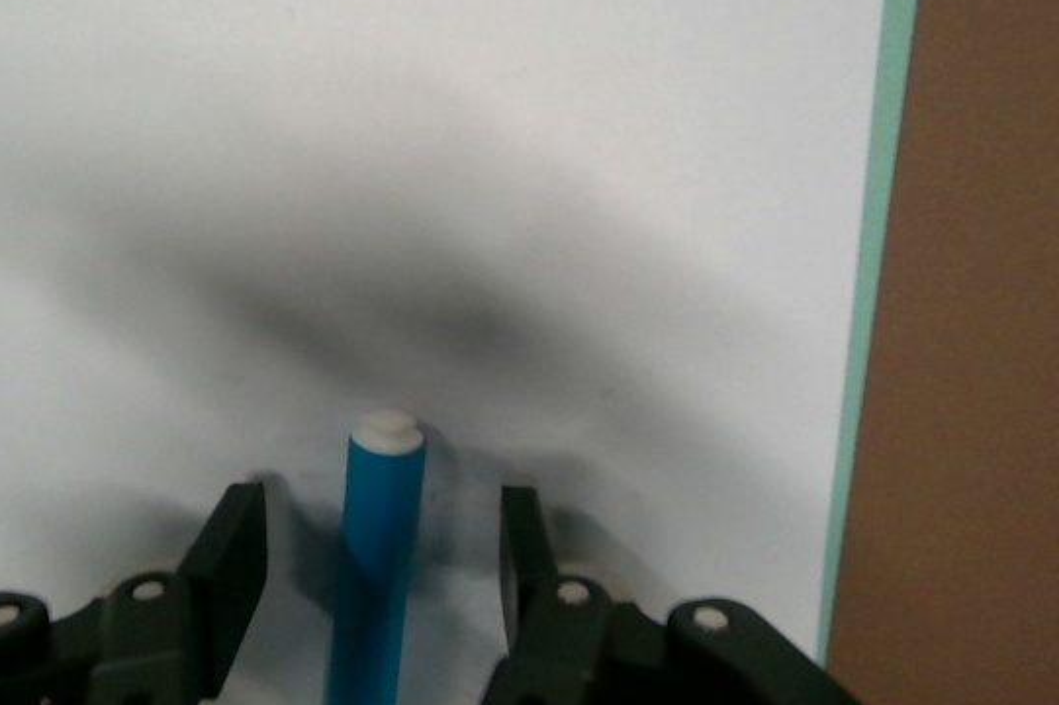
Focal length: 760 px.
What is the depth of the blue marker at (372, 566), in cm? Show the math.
Physical size ≈ 1.5 cm
Endpoints: (339, 564), (409, 570)
Size in the image = √((409 − 339)² + (570 − 564)²) = 70 px
Depth = focal length × physical size ÷ size in the image = 760 × 1.5 ÷ 70 = 16.3 cm
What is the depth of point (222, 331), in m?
0.166
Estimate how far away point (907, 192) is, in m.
0.163
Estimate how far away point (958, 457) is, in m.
0.169
